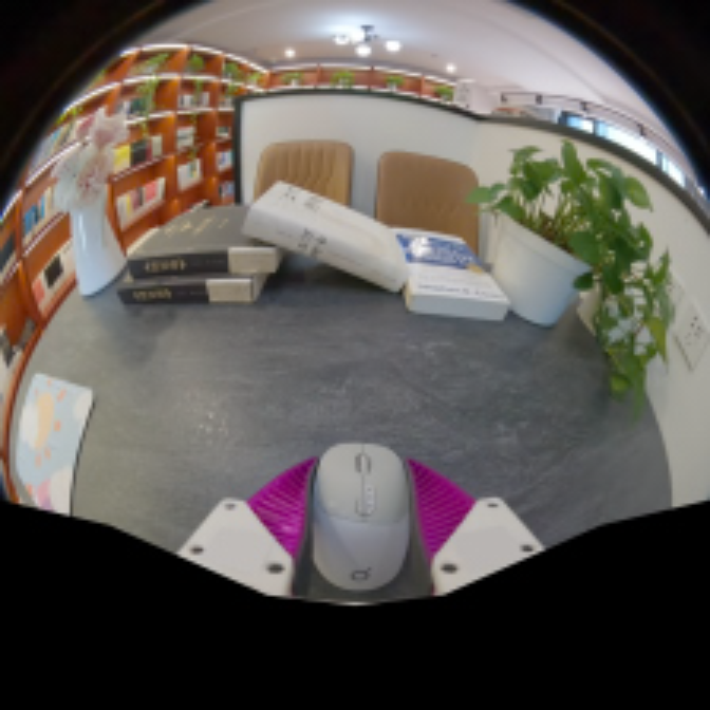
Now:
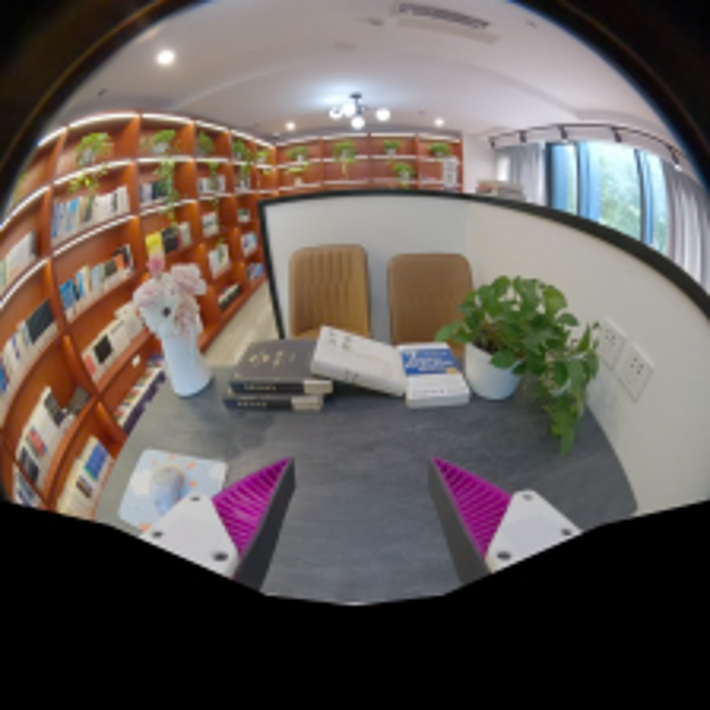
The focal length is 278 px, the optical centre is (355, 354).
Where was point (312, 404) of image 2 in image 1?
[239, 289]
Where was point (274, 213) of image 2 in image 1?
[251, 109]
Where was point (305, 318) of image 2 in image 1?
hidden
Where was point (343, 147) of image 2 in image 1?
[342, 76]
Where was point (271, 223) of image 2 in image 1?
[246, 118]
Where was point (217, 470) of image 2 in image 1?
[82, 403]
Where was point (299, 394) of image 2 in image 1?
[221, 274]
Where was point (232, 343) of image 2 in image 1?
hidden
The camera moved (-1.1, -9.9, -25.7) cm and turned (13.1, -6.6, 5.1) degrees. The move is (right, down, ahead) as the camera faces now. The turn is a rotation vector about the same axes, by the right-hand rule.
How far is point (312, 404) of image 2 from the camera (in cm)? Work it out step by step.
Same point in image 1: (239, 289)
Lens distortion: too large to triangulate
Estimated depth ≈ 58.5 cm
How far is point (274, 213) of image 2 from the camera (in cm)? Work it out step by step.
Same point in image 1: (251, 109)
Lens distortion: too large to triangulate
Estimated depth ≈ 134.1 cm
